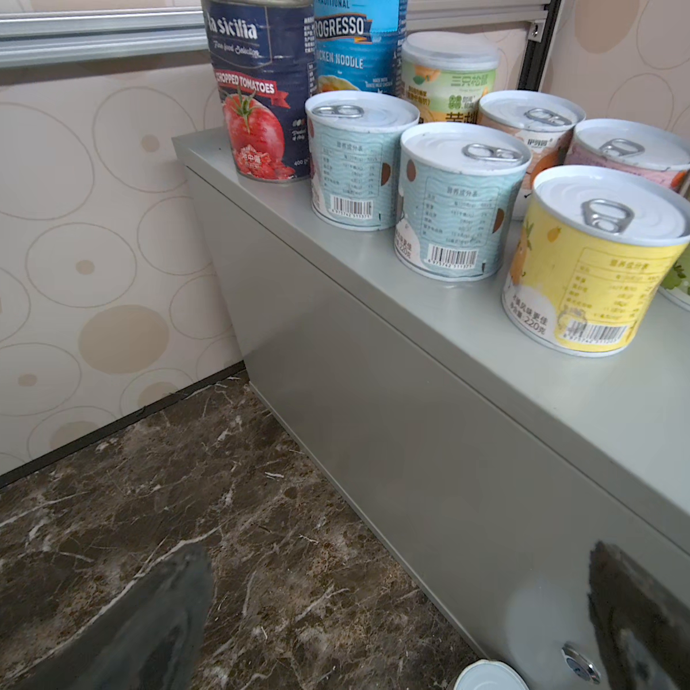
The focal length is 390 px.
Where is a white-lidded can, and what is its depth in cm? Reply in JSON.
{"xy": [464, 164], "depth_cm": 20.9}
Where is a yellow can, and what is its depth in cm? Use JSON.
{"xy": [610, 228], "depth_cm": 16.7}
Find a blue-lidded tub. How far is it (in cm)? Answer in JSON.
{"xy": [357, 121], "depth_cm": 24.5}
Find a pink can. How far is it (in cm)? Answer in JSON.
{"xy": [641, 149], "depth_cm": 23.4}
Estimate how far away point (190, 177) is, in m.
0.38
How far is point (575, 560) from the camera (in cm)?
21.2
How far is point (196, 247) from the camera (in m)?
0.53
